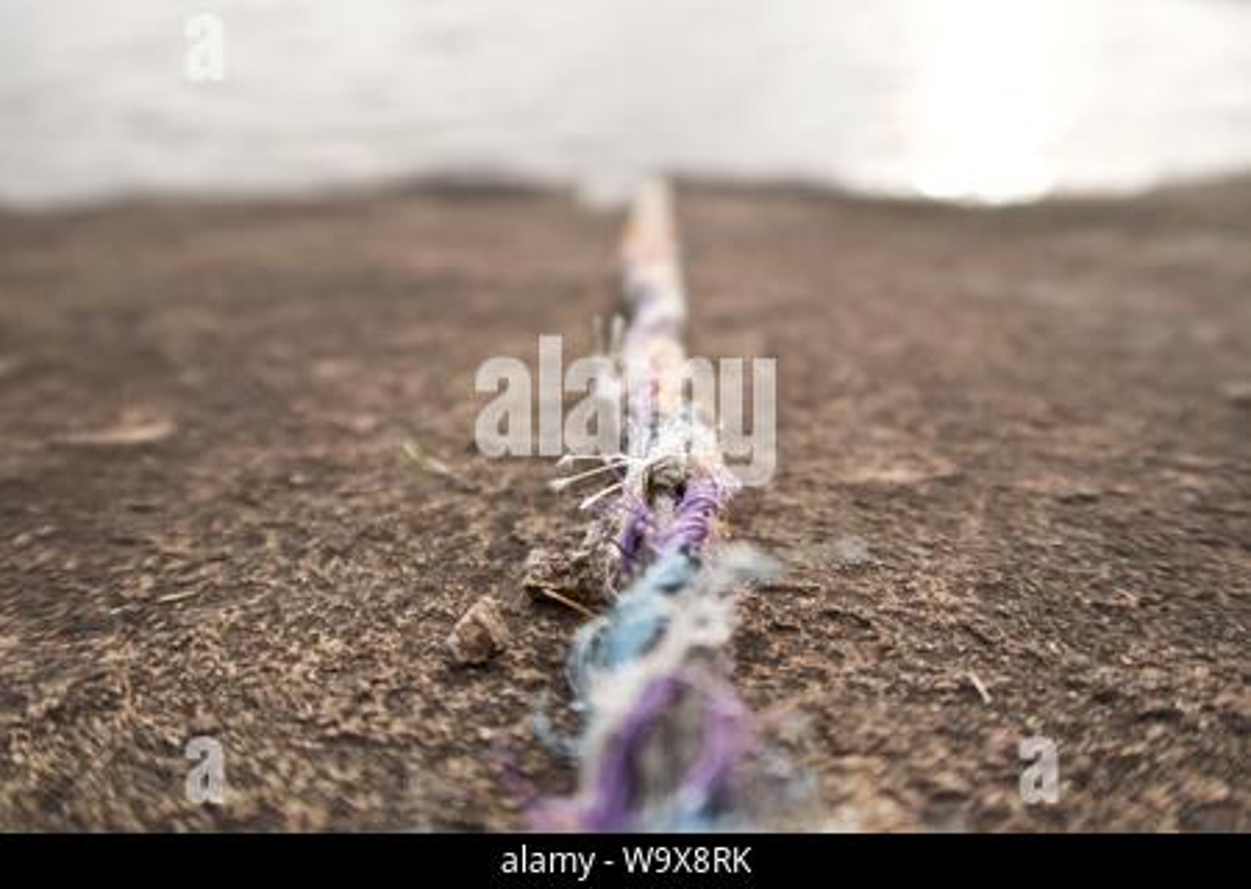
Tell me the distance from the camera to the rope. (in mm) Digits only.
429

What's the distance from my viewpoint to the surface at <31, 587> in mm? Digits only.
499

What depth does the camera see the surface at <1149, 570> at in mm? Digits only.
494

